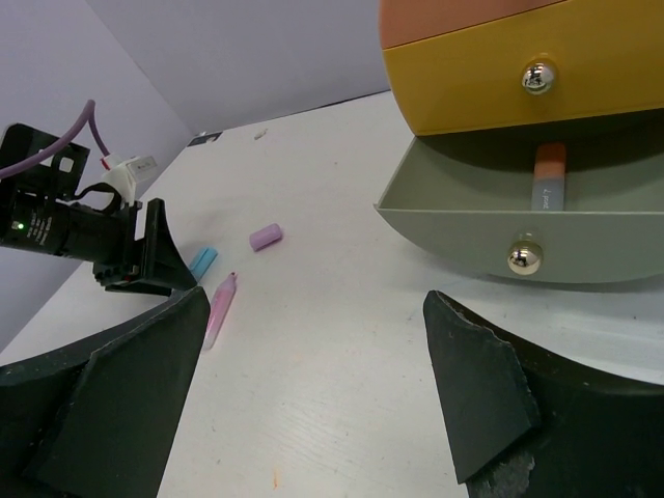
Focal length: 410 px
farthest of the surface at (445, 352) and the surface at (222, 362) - the surface at (222, 362)
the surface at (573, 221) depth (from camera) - 0.237 m
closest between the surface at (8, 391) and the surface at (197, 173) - the surface at (8, 391)
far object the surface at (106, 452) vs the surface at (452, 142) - the surface at (452, 142)
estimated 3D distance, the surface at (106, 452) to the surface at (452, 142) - 0.361 m
